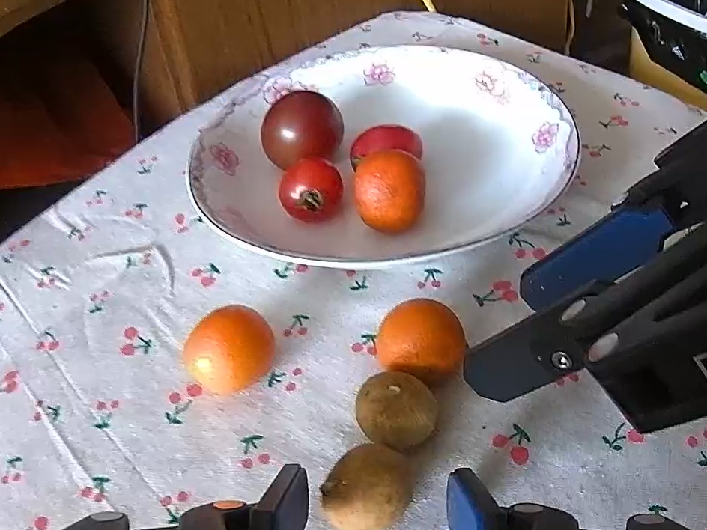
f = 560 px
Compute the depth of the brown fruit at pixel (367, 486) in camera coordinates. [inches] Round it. It's about 6in away.
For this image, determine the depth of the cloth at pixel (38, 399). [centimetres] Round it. 21cm from the camera.
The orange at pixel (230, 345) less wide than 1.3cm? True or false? False
